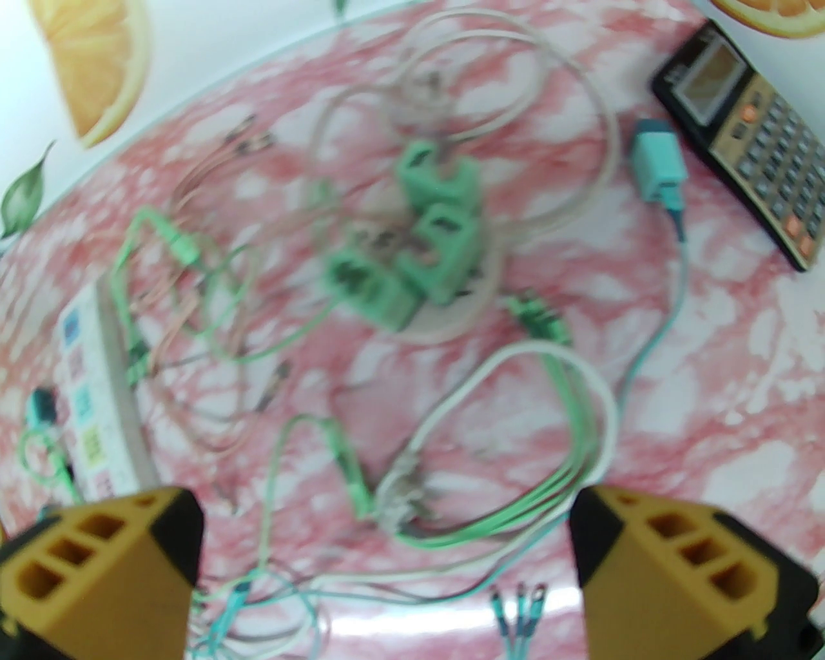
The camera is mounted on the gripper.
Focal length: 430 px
> Told to pick the object farther left in the photo, which should the robot choose: the teal plug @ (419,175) or the white power strip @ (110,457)?
the white power strip
> If you flipped this picture across its vertical axis, on which side of the white power strip would the teal plug be: right or left?
left
> If the photo is trimmed a little at a time from the top, which of the teal plug or the white power strip gets cut off first?
the teal plug
> Trimming the image upward from its lower edge, which of the white power strip or the teal plug is the first to be trimmed off?
the white power strip
